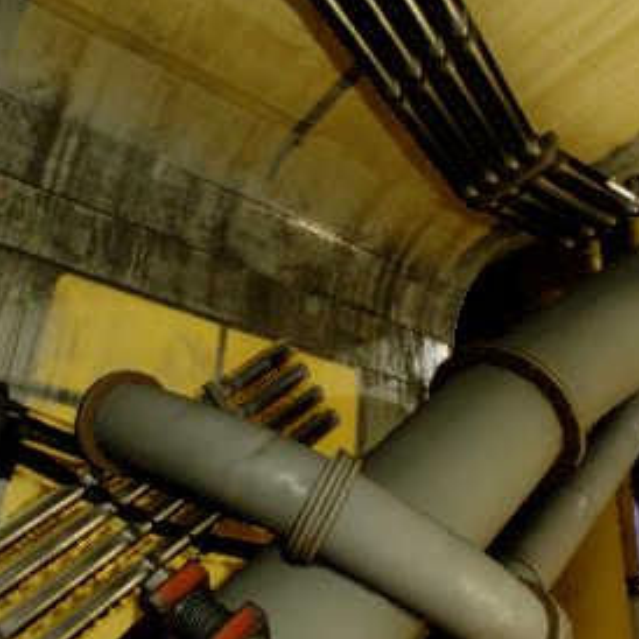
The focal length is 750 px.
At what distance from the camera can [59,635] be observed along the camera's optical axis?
212 centimetres

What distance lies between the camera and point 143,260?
2.85 meters

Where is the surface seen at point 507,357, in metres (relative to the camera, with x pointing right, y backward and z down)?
(0.69, -2.76, 0.15)

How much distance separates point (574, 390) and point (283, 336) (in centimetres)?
116

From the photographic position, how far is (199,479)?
78.2 inches

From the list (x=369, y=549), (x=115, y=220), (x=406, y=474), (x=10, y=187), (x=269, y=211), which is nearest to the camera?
(x=369, y=549)

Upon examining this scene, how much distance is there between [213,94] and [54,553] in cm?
170

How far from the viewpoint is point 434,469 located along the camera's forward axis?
233 centimetres

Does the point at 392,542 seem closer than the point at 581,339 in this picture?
Yes

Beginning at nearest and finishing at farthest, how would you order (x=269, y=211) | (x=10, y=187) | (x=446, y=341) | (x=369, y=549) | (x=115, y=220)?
(x=369, y=549) < (x=10, y=187) < (x=115, y=220) < (x=269, y=211) < (x=446, y=341)

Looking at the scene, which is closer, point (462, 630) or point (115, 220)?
point (462, 630)

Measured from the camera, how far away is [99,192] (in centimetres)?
283

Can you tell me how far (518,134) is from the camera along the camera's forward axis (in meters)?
2.75

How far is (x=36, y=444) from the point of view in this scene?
230cm

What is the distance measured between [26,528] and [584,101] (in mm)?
2377

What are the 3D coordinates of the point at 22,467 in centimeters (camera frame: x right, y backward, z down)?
(-91, -226, 46)

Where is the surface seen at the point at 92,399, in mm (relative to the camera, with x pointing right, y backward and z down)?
(-681, -2222, 245)

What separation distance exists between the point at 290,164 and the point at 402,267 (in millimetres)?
762

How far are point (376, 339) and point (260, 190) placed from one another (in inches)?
33.3

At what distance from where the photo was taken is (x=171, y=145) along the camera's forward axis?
2.93 m

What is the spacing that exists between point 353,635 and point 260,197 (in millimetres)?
1841

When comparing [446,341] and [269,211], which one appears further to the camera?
[446,341]

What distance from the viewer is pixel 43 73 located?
2676 mm
